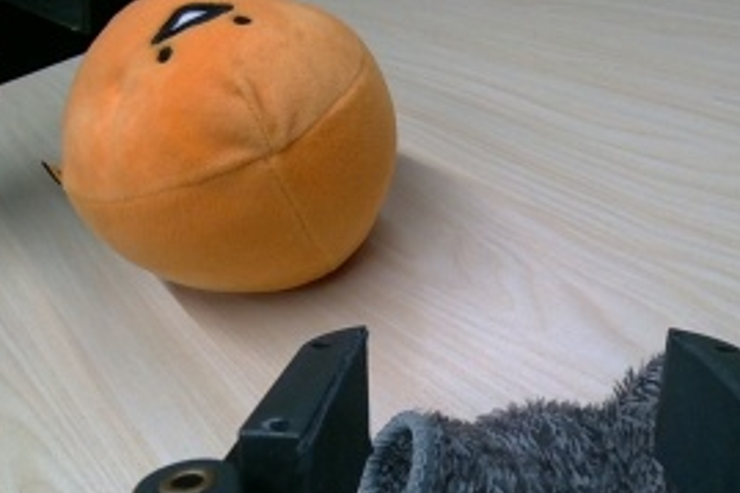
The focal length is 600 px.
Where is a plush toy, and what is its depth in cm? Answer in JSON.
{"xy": [232, 117], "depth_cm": 18.6}
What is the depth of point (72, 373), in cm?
23.6
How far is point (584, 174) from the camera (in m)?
0.29
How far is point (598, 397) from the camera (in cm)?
19.4
